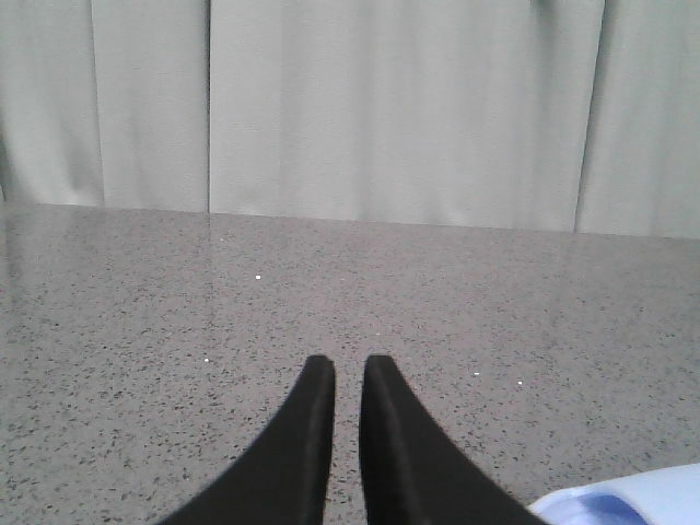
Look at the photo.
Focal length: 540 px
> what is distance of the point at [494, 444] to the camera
Looks like 27.1 cm.
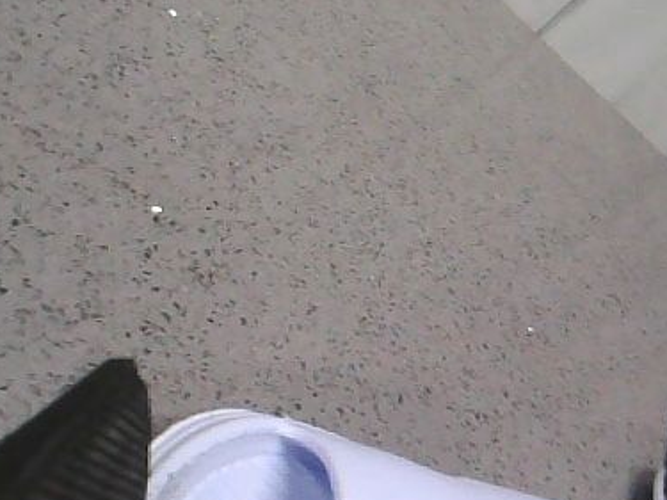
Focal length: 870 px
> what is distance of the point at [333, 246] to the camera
Looks like 33.7 cm.
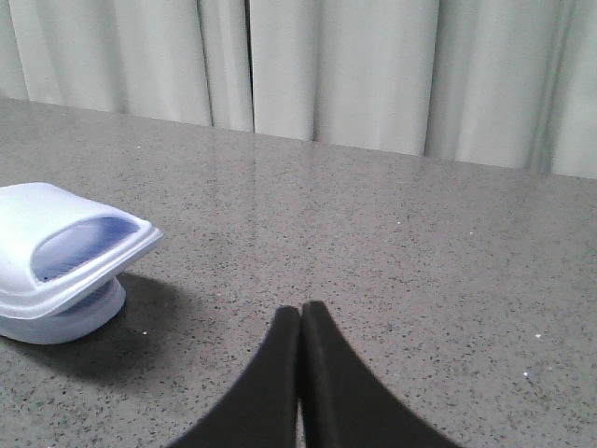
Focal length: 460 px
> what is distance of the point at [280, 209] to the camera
Looks like 50.9 cm.
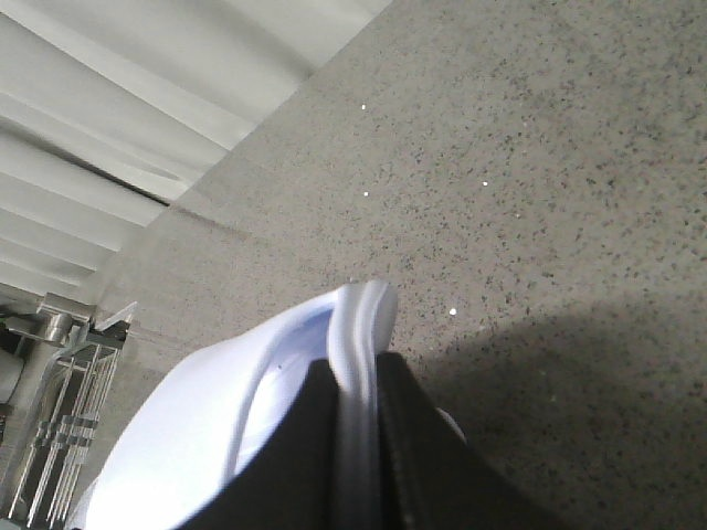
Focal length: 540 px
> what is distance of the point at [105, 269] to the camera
Looks like 114.5 cm.
